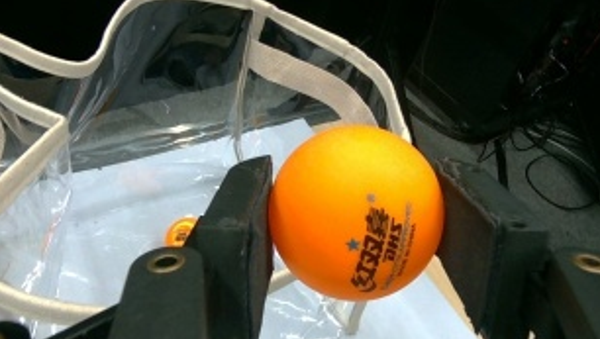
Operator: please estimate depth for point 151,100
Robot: 37.3cm
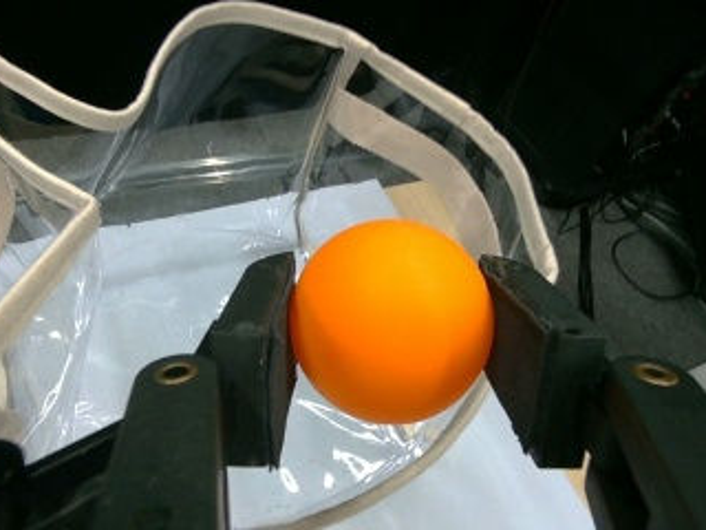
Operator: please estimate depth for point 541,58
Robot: 135.3cm
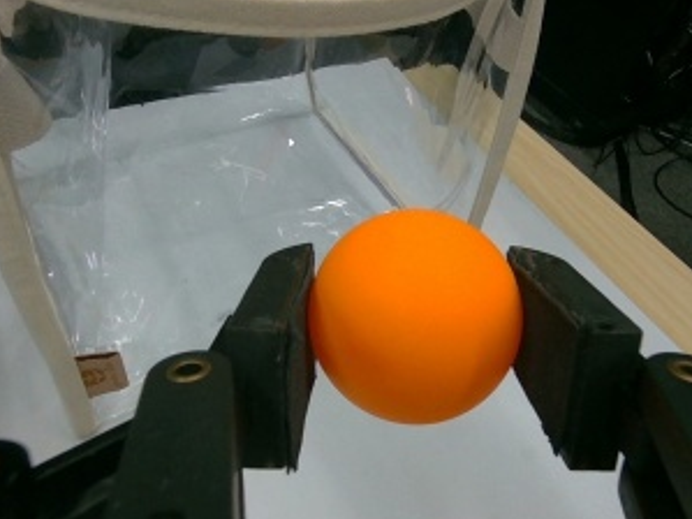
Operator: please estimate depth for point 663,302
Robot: 37.4cm
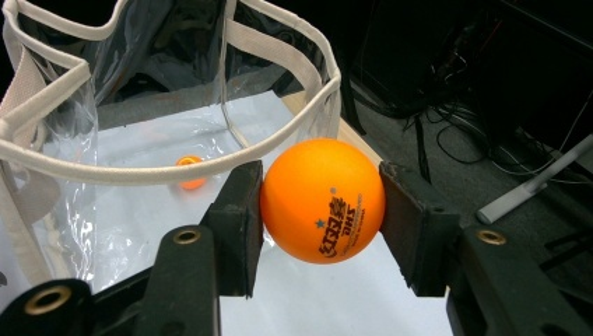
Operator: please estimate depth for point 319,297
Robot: 32.4cm
